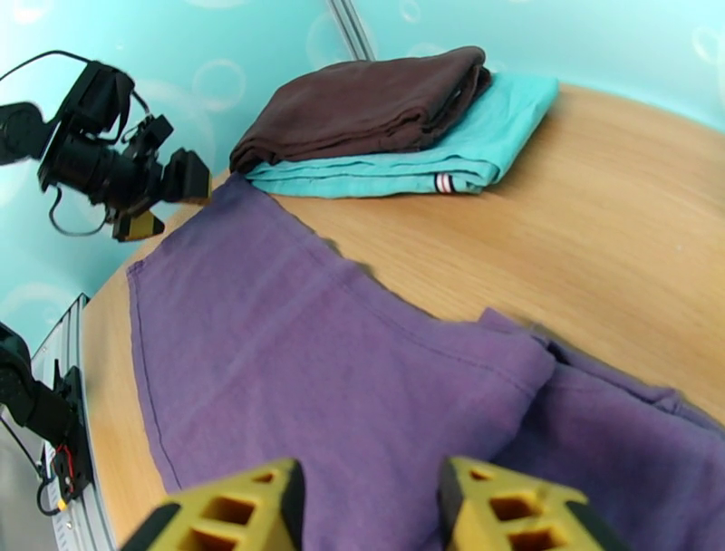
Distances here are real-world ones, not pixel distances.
How far do you reckon pixel (280, 535) is from pixel (369, 10)? ~78.6 cm
Depth reading at pixel (280, 535)? Its depth is about 6.3 cm.
What is the depth value of pixel (541, 14)? The camera is 37.0 cm from pixel (541, 14).
Pixel (124, 407) to pixel (541, 14), how far? Straight line: 68.5 cm.
Kindly provide the distance between pixel (654, 188) and pixel (242, 100). roughly 65.2 cm
From where this photo was taken, how far away is pixel (124, 407)? That's 29.9 cm.
Camera distance of pixel (562, 98)? It's about 36.8 cm away.
